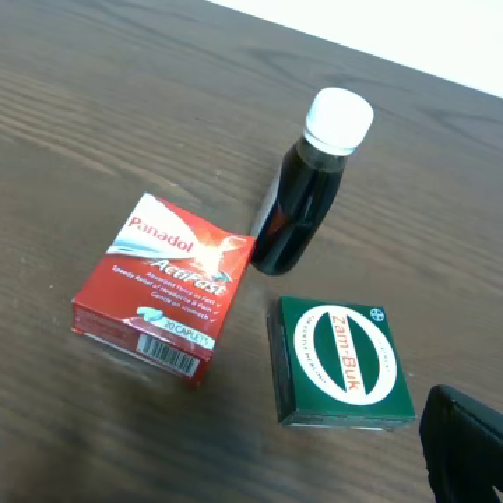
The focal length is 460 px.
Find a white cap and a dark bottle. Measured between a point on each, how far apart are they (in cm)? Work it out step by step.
White cap: pixel (340, 113), depth ≈ 21.9 cm
Dark bottle: pixel (306, 183), depth ≈ 23.9 cm
Difference across the image ≈ 3.3 cm
Depth difference = 23.9 − 21.9 = 2.0 cm
Straight-line distance = √(difference across the image² + depth difference²) = √(3.3² + 2.0²) = 3.9 cm
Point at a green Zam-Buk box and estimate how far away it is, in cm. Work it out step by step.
Pixel: (340, 386)
Opposite edges: (273, 362), (398, 362)
Apparent size = 398 − 273 = 125 px
True size ≈ 6.5 cm
Depth = focal length × true size ÷ apparent size = 460 × 6.5 ÷ 125 = 23.9 cm
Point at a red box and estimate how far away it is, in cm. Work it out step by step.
Pixel: (154, 299)
Opposite edges: (101, 260), (226, 311)
Apparent size = √((226 − 101)² + (311 − 260)²) = 135 px
True size ≈ 6.9 cm
Depth = focal length × true size ÷ apparent size = 460 × 6.9 ÷ 135 = 23.5 cm
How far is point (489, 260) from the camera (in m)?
0.345
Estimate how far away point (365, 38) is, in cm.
53.9
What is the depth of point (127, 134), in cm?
34.9
